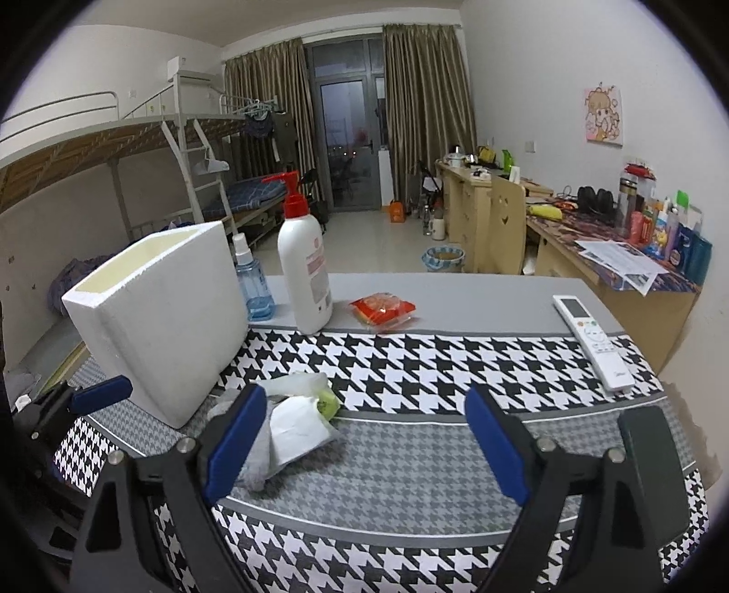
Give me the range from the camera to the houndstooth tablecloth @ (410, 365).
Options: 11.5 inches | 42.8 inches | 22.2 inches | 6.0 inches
11.5 inches
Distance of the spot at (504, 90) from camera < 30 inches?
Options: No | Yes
No
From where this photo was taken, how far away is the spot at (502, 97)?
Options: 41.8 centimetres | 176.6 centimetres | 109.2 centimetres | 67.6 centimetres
176.6 centimetres
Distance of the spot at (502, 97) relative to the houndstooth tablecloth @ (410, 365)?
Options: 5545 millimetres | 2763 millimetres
2763 millimetres
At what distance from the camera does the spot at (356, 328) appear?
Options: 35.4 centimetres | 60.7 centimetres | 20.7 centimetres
35.4 centimetres
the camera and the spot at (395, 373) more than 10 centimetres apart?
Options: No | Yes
Yes
